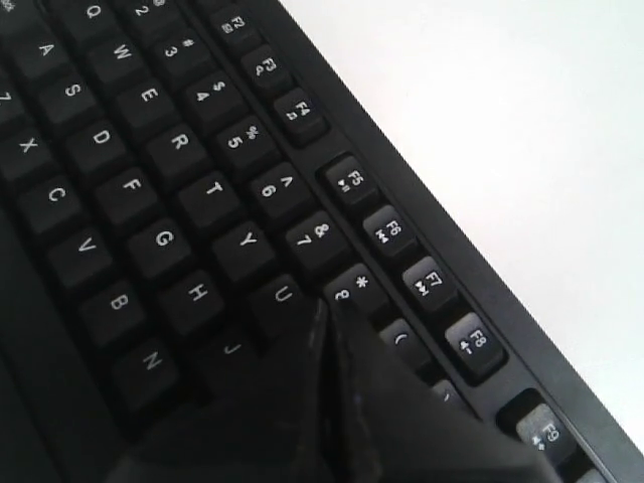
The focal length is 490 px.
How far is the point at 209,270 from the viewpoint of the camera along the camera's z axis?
14.3 centimetres

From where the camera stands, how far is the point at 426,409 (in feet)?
0.222

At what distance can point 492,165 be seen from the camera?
0.180 meters

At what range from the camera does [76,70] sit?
162 millimetres

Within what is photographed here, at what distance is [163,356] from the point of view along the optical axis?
0.133 meters

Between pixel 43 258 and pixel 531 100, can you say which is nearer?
pixel 43 258

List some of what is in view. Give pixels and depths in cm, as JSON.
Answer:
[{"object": "keyboard", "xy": [151, 151], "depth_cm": 15.1}]

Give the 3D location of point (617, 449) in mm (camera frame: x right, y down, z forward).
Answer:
(77, 60, 131)

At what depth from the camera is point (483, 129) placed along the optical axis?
0.185 m

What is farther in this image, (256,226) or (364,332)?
(256,226)

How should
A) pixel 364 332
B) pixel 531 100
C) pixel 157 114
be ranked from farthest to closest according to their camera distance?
pixel 531 100, pixel 157 114, pixel 364 332

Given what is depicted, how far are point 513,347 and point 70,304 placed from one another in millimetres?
123

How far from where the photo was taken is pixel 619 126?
189 mm

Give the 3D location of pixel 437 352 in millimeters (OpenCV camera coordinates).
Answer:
(32, 36, 137)

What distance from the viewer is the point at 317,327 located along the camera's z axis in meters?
0.099

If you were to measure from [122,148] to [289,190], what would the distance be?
5.2 centimetres

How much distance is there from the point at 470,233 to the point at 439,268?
3.5 cm

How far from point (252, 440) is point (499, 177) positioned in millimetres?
146
